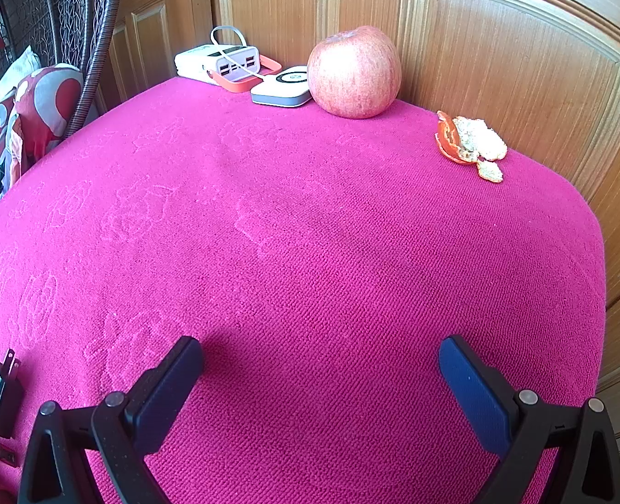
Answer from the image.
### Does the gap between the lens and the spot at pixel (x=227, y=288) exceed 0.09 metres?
Yes

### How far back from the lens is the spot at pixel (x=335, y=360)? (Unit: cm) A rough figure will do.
Roughly 11 centimetres

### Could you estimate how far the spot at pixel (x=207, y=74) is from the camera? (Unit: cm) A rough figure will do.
Roughly 30 centimetres

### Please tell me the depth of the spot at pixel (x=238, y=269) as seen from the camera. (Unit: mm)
Roughly 139 millimetres

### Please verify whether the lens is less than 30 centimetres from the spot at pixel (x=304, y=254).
Yes

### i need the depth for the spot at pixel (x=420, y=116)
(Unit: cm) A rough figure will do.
Roughly 23 centimetres

